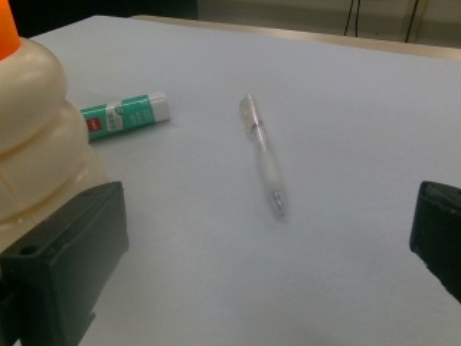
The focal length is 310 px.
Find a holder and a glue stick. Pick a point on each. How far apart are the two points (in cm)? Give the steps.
Holder: at (0, 144), depth: about 13.3 cm
Glue stick: at (127, 114), depth: about 25.9 cm
Gap across the image: about 3.7 cm
Depth gap = 25.9 - 13.3 = 12.6 cm
Distance = sqrt(gap across the image^2 + depth gap^2) = sqrt(3.7^2 + 12.6^2) = 13.1 cm
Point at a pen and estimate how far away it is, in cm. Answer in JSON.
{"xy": [264, 154], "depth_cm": 21.9}
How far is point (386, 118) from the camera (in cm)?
25.7
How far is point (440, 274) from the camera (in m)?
0.084
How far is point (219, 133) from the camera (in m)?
0.257
